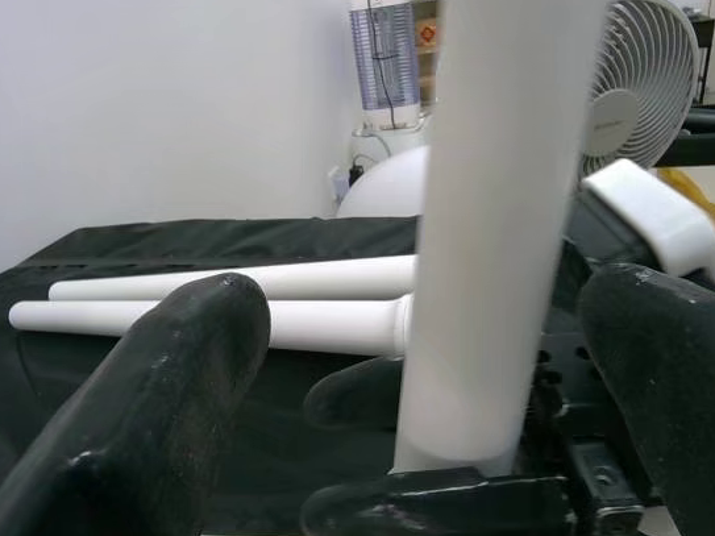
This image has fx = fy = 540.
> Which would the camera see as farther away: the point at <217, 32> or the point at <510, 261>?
point at <217, 32>
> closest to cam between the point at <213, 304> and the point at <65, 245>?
point at <213, 304>
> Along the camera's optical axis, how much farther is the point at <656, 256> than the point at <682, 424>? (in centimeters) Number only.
6
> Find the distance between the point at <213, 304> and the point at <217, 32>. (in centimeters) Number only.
89
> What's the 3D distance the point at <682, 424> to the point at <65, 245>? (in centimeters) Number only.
70
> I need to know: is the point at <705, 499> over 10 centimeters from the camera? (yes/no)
no
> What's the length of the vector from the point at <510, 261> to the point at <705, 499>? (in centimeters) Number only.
7
